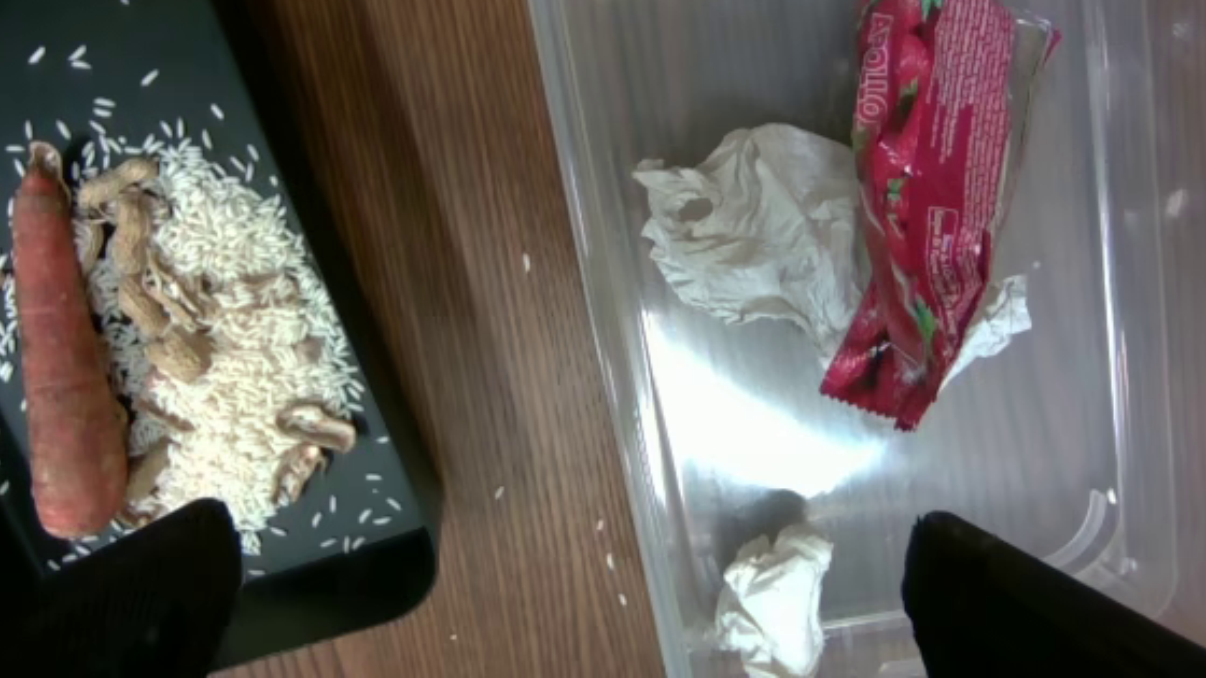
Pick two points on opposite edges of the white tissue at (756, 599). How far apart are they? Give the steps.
Actual size ≈ 3.4 cm
Edges: (719, 596), (818, 605)
Size in pixels = √((818 − 719)² + (605 − 596)²) = 99 px
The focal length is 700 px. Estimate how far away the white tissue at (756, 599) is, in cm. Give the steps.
Depth = focal length × actual size ÷ size in pixels = 700 × 3.4 ÷ 99 = 24.0 cm
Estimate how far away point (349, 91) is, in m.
0.242
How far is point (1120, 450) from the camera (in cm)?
25.7
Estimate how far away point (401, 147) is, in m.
0.246
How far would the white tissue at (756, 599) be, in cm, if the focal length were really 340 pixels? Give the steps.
Depth = focal length × actual size ÷ size in pixels = 340 × 3.4 ÷ 99 = 11.7 cm
